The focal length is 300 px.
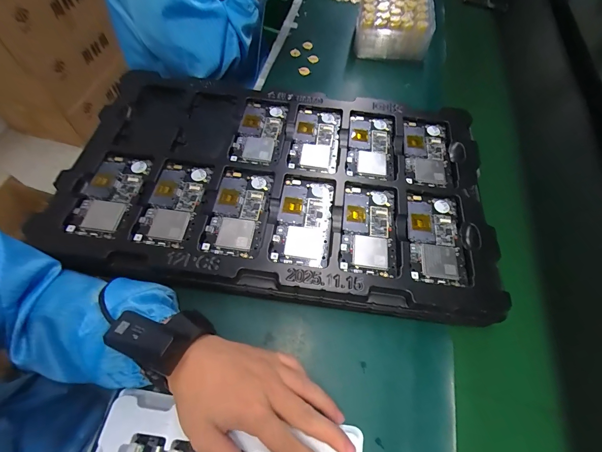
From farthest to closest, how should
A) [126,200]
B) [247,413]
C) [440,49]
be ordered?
1. [440,49]
2. [126,200]
3. [247,413]

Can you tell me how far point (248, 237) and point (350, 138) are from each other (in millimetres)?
217

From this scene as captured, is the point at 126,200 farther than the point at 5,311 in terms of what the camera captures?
Yes

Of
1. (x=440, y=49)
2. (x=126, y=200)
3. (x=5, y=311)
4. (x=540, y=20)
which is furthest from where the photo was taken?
(x=540, y=20)

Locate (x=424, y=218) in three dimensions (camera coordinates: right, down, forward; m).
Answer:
(0.159, -0.010, 0.395)

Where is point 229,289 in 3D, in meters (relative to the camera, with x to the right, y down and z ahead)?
(-0.086, 0.076, 0.365)

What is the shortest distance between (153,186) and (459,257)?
1.308 feet

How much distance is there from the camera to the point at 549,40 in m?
0.77

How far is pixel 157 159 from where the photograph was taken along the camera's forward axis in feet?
1.39

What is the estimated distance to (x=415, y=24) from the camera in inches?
22.18

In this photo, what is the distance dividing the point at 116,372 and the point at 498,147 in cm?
63.4

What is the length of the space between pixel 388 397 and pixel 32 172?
1654mm

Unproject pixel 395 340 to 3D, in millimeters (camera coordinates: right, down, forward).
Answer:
(108, 132, 351)

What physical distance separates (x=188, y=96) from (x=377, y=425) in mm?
519

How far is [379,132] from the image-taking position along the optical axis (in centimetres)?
46.8

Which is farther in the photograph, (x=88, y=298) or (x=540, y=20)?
(x=540, y=20)

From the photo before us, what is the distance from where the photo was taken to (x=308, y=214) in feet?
1.29

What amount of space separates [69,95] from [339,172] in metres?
1.29

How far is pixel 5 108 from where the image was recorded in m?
1.24

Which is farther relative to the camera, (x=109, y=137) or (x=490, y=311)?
(x=109, y=137)

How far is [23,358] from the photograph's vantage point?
0.30 m

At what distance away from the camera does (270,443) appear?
0.869ft

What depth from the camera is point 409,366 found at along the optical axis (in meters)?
0.34
